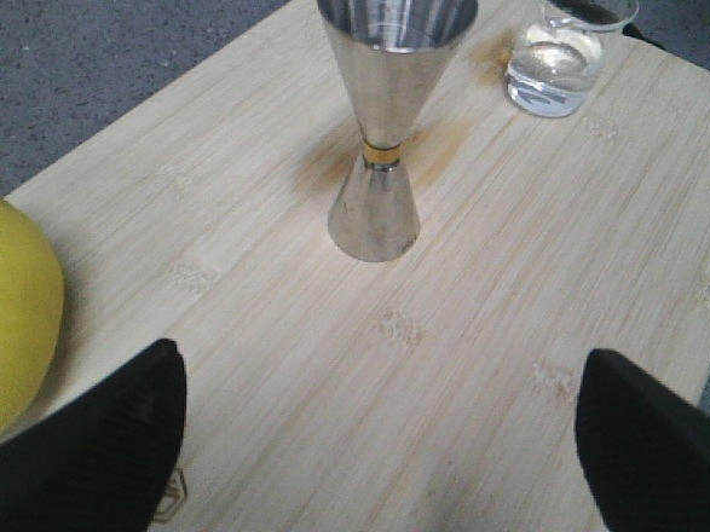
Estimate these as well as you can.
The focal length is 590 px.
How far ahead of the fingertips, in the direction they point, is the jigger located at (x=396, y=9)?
Something like 0.102 m.
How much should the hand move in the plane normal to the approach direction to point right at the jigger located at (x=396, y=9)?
Shift 0.004 m to the right and 0.067 m up.
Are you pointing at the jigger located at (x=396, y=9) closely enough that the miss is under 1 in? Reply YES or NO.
NO.
